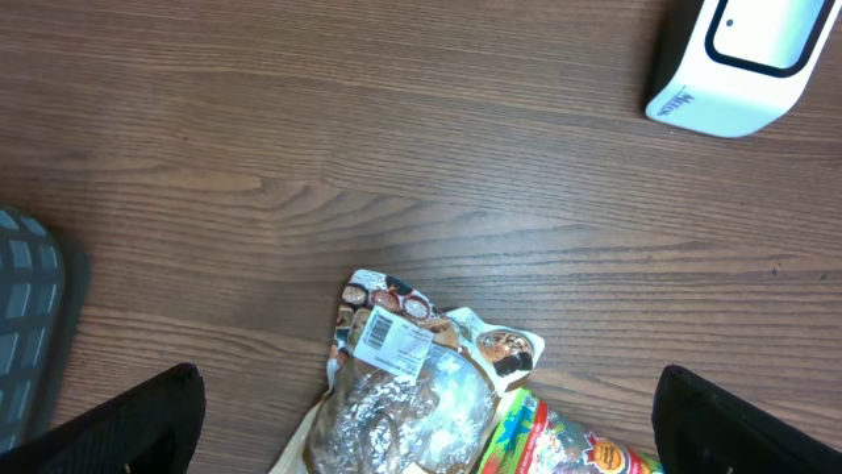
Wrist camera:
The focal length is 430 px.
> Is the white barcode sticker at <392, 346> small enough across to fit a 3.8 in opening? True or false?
True
